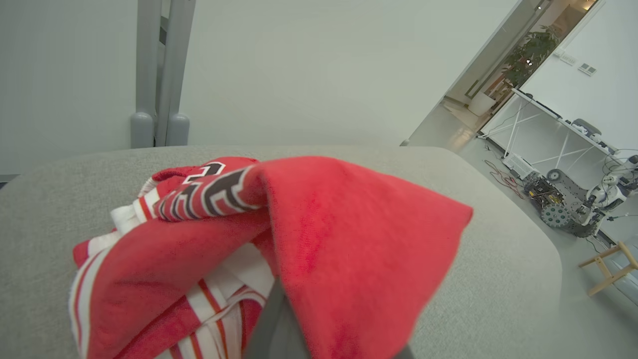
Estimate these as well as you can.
Q1. I wonder if the spot at (x=522, y=144) is further away from the camera than the spot at (x=450, y=63).
(A) Yes
(B) No
A1. A

Q2. What distance is the spot at (x=176, y=341) from the camera at?
(A) 13 inches
(B) 4 inches
(C) 9 inches
(D) 6 inches
A2. B

Q3. Along the viewing direction, how far away is the spot at (x=578, y=153)?
(A) 103 inches
(B) 56 inches
A3. A

Q4. Guess how far the spot at (x=328, y=112) is from the lens.
(A) 47 inches
(B) 30 inches
A4. B

Q5. For this image, determine the depth of the spot at (x=238, y=44).
(A) 11 inches
(B) 20 inches
(C) 35 inches
A5. B

Q6. how far away is the spot at (x=176, y=341) from the spot at (x=238, y=44)
(A) 36 inches
(B) 7 inches
(C) 21 inches
(D) 12 inches
A6. C

